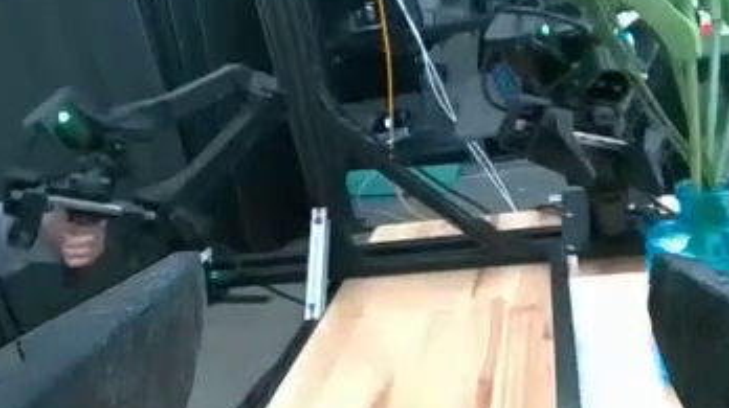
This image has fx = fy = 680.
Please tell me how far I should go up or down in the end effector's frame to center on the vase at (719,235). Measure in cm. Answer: down 9.5 centimetres
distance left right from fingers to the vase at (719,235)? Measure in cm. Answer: right 15.9 centimetres
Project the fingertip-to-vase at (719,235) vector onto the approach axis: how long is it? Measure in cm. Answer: about 20.3 centimetres
